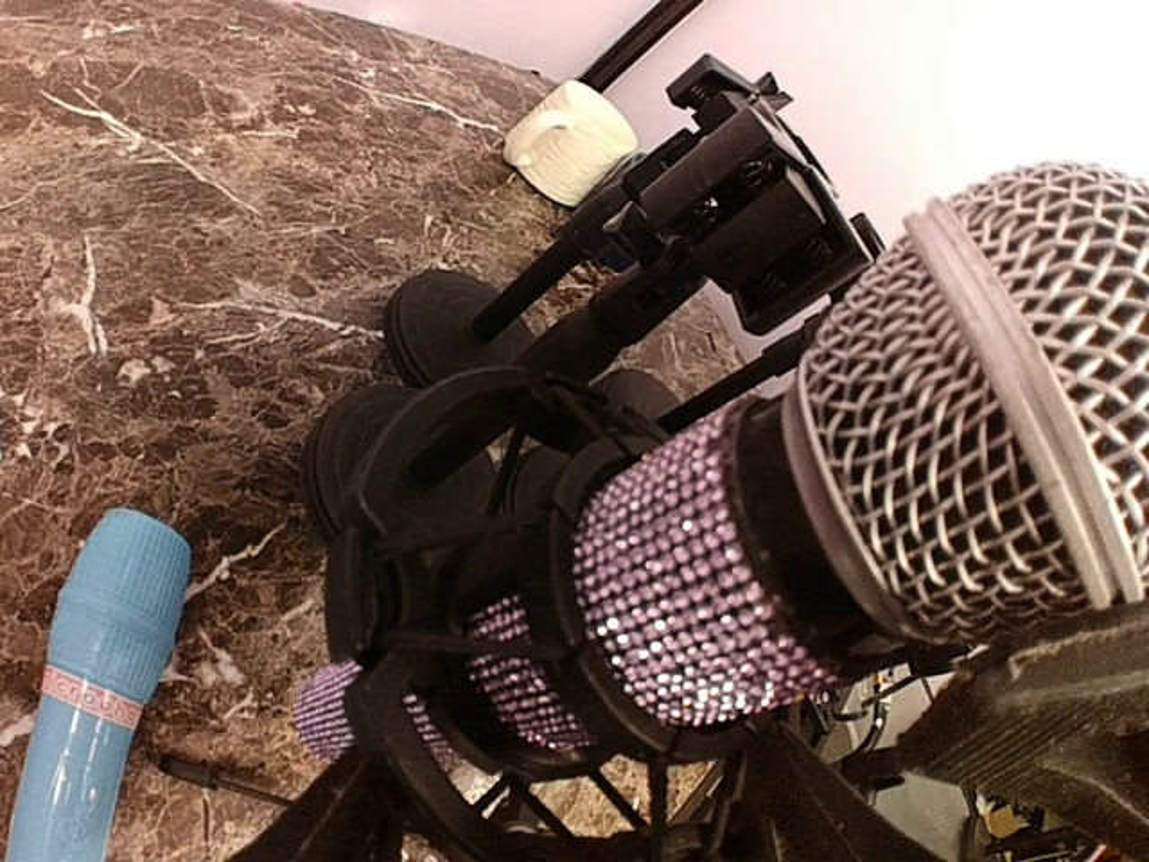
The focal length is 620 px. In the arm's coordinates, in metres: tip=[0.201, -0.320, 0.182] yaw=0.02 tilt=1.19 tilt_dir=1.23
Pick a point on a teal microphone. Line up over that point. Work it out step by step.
Teal microphone: at (121, 597)
Going straight down, the gripper lands at: (574, 759)
Error right in the image ≈ -0.075 m
Error up in the image ≈ 0.041 m
Image right, in the arm's axes = (cos(yaw), sin(yaw)) = (cos(0.02), sin(0.02)) = (1.000, 0.020)
Image up, in the arm's axes = (-sin(yaw), cos(yaw)) = (-0.020, 1.000)
Move = error right × image right + error up × image up = -0.075 × (1.000, 0.020) + 0.041 × (-0.020, 1.000) = (-0.076, 0.040) m
Target = tip + move = (0.201, -0.320) + (-0.076, 0.040) = (0.125, -0.280) m
Length of the move = √((-0.076)² + 0.040²) = 0.086 m
Lined up before the move (within 0.02 m)? 0.086 ≥ 0.02, so no
